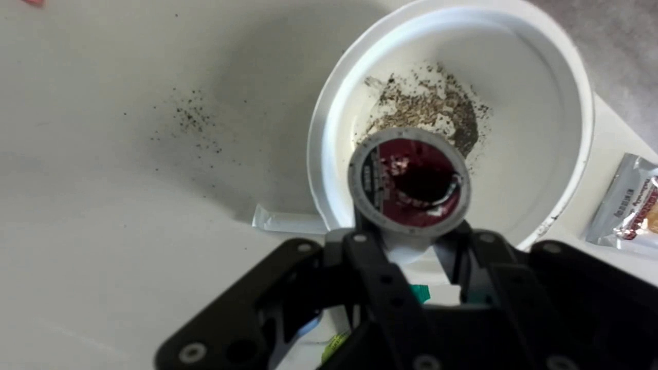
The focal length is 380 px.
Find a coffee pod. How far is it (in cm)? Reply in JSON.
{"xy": [409, 210], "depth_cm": 14.1}
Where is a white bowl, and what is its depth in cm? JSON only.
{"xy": [524, 129], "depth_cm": 23.0}
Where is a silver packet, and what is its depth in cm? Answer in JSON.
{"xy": [629, 205], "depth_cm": 27.4}
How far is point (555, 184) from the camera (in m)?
0.216
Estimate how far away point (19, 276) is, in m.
0.239
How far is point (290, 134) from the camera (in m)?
0.233
